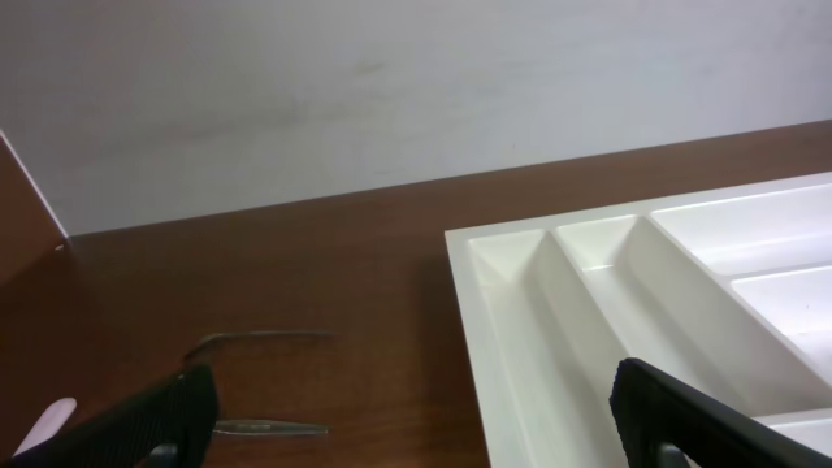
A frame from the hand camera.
In the gripper's forward direction, the gap from the tips to the tray at <680, 280> measures 21.2 cm.
The TCP must translate sideways to align with the tray at <680, 280>, by 20.8 cm to the right.
